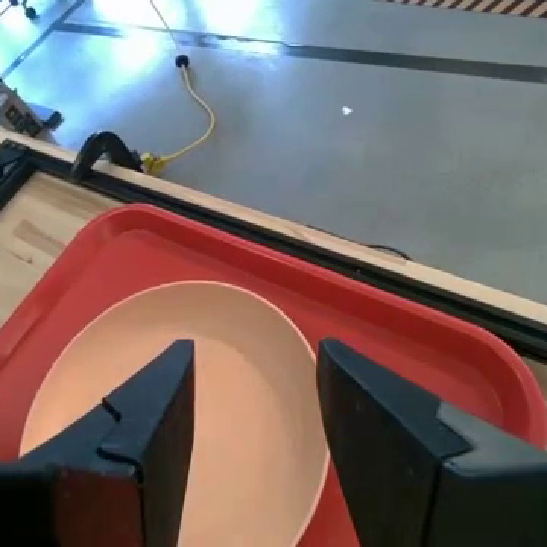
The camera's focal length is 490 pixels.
Please estimate how far the plate @ x=240, y=380 lies ahead of the gripper tips along its pointing axis. I need it in inches.
9.8 inches.
